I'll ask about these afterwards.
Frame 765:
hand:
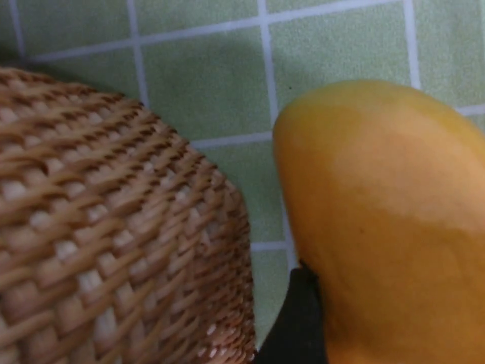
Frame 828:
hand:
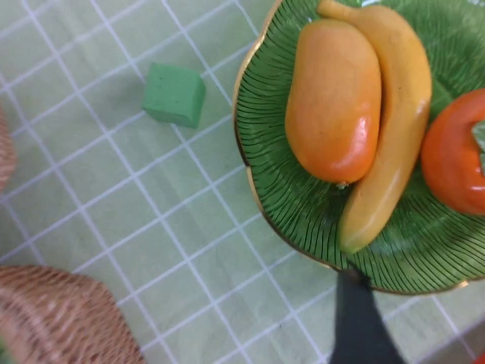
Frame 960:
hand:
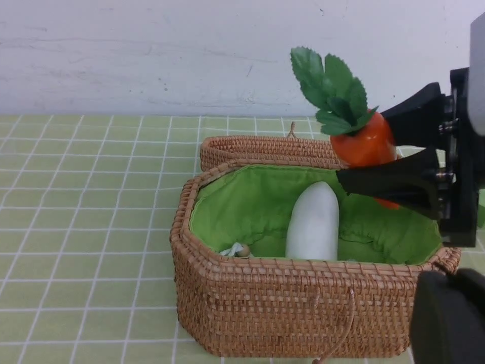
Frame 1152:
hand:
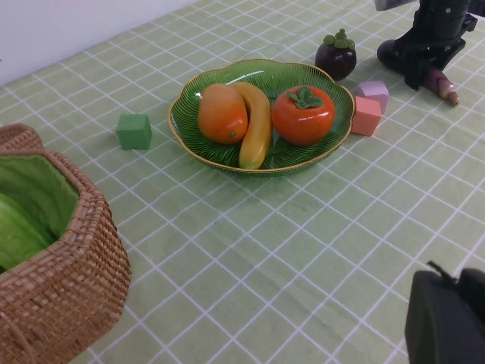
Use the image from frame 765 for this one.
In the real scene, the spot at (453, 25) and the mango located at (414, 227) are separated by 3.4 inches, point to point.
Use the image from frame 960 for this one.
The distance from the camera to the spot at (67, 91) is 29.6 inches.
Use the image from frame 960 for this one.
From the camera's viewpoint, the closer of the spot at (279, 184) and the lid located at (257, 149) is the spot at (279, 184).
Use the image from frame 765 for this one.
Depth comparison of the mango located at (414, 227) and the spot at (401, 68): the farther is the spot at (401, 68).
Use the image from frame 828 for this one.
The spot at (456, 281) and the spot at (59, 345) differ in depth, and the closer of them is the spot at (59, 345).
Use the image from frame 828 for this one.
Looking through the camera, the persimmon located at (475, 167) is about 10.5 inches away.
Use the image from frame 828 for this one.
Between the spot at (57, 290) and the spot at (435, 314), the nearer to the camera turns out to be the spot at (57, 290).
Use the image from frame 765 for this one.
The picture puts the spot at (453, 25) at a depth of 5.9 inches.
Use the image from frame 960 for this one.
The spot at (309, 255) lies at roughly 17.7 inches from the camera.
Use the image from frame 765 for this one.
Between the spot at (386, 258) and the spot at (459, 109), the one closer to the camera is the spot at (386, 258).
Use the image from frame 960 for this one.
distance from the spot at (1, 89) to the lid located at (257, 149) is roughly 16.9 inches
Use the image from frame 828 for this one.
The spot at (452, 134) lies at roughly 10.9 inches from the camera.
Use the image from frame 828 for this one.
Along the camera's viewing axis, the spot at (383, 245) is 12.5 inches out.
